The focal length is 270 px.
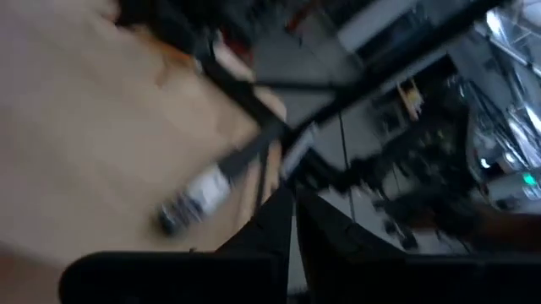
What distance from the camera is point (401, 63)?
0.542 metres

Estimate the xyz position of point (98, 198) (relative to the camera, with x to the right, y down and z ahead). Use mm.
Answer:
(-129, 32, 201)

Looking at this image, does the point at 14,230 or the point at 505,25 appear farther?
the point at 505,25

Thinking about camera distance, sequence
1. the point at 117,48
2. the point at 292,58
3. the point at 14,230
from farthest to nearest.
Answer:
the point at 292,58, the point at 117,48, the point at 14,230

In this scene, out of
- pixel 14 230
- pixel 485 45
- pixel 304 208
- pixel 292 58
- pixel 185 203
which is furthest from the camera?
pixel 485 45

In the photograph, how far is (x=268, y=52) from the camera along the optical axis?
2.996 metres

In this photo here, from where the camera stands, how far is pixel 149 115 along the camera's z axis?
0.889ft

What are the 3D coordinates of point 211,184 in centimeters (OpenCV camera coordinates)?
(-4.8, 2.4, 21.8)

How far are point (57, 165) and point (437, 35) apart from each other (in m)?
0.603

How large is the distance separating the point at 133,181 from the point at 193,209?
6.0 centimetres

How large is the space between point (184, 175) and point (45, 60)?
0.146m

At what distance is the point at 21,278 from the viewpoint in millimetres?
153

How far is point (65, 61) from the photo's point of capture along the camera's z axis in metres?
0.232

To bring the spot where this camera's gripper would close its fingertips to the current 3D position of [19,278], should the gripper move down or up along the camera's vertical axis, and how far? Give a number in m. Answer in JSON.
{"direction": "down", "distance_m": 0.050}

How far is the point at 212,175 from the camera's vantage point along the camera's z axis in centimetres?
22.1

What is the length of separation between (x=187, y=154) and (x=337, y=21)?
523.9 centimetres

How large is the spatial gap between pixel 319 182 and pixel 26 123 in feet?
2.287

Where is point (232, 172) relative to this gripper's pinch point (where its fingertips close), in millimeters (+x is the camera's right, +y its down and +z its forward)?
(-44, -4, 119)

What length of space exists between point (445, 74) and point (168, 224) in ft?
17.127

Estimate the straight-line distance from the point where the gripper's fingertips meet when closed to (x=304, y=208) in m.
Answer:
0.021

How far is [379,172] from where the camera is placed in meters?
0.739

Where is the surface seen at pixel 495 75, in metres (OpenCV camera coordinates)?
(3.211, -1.139, 3.890)

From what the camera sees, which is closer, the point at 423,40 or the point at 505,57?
the point at 423,40

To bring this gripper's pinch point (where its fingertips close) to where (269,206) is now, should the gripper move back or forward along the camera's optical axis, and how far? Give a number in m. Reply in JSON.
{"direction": "back", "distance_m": 0.024}

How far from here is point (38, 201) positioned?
0.175 meters

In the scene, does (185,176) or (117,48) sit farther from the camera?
(117,48)

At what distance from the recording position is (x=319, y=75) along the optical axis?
385.6 cm
